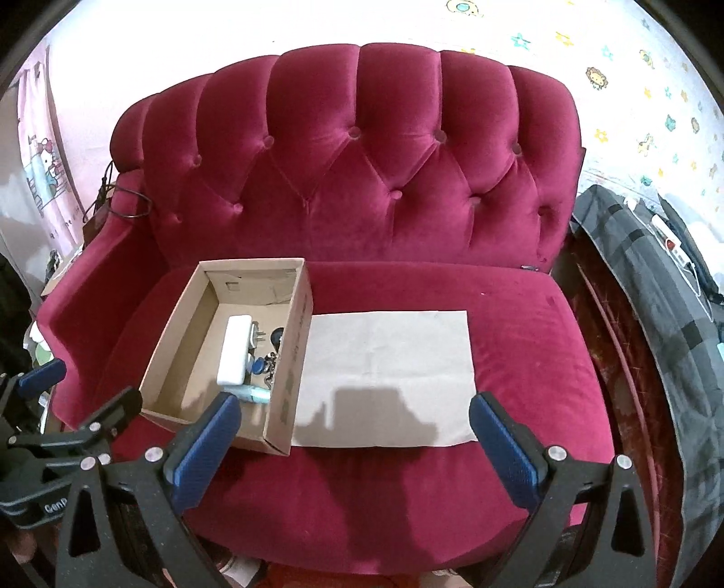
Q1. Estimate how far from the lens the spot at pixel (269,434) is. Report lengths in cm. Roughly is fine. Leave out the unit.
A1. 29

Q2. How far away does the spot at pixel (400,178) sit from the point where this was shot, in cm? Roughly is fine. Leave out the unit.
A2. 51

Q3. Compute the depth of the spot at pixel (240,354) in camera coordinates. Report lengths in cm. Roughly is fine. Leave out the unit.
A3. 41

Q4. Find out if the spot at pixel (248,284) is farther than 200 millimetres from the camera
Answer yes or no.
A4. yes

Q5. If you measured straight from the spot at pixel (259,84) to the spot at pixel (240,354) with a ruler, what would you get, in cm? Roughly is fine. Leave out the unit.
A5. 54

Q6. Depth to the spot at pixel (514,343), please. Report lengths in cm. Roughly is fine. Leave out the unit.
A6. 46

